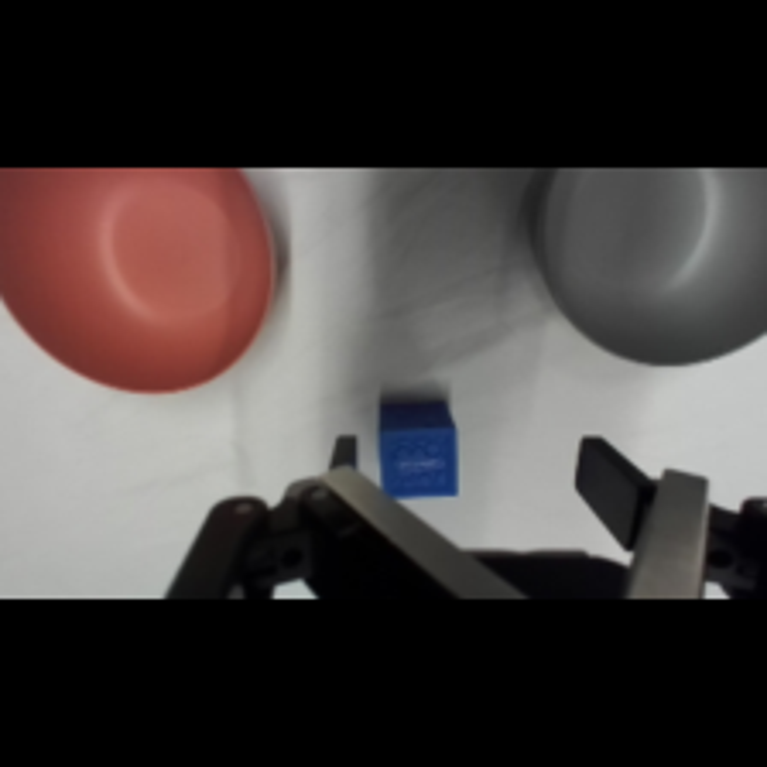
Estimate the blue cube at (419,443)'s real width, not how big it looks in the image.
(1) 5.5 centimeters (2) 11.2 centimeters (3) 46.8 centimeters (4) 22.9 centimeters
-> (1)
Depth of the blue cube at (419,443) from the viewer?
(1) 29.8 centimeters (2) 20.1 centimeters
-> (1)
